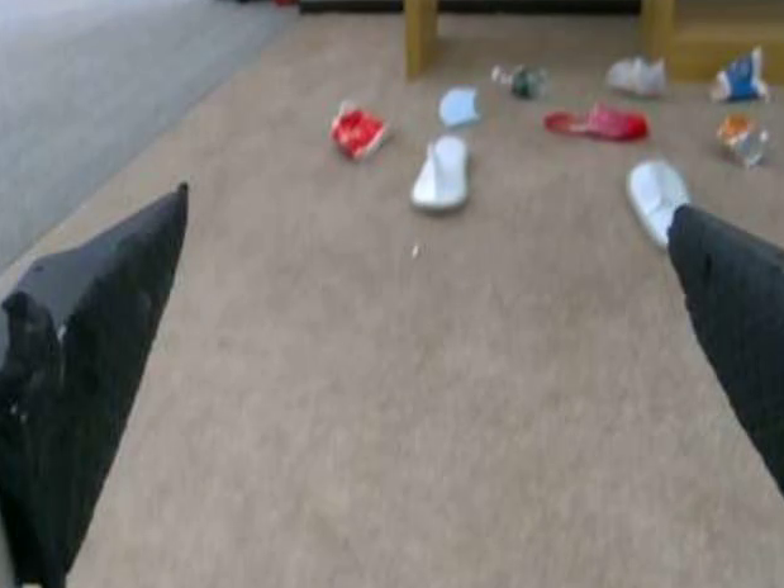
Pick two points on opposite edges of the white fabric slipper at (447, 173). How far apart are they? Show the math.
Real size ~ 9.0 cm
Edges: (420, 173), (467, 174)
Size in the image = sqrt((467 - 420)**2 + (174 - 173)**2) = 47 px
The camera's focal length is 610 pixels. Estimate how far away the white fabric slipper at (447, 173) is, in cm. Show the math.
Depth = focal length * real size / size in the image = 610 * 9.0 / 47 = 116.8 cm
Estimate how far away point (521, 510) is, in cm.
64.5
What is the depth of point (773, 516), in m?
0.61
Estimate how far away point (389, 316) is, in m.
0.91
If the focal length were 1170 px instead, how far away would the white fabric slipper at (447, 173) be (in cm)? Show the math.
Depth = focal length * real size / size in the image = 1170 * 9.0 / 47 = 224.0 cm
